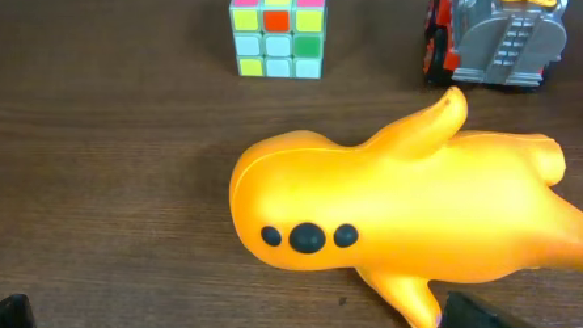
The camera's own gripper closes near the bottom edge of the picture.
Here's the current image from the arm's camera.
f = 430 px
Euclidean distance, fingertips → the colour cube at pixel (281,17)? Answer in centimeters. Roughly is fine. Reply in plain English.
From the fingertips, the distance to the colour cube at pixel (281,17) comes to 20 centimeters.
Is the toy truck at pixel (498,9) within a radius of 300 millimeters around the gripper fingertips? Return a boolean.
True
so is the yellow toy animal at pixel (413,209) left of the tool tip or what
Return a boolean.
False
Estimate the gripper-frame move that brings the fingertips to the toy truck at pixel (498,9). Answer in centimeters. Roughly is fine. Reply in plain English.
Measured from the fingertips in the tool frame, the toy truck at pixel (498,9) lies 13 centimeters to the right, 5 centimeters up and 15 centimeters forward.
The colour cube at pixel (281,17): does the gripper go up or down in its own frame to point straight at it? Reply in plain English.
For pointing at the colour cube at pixel (281,17), the required vertical shift in the gripper's own frame is up.
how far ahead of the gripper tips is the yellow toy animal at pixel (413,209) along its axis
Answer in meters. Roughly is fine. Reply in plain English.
Along where the gripper points, the separation between its tips and the yellow toy animal at pixel (413,209) is 0.07 meters.
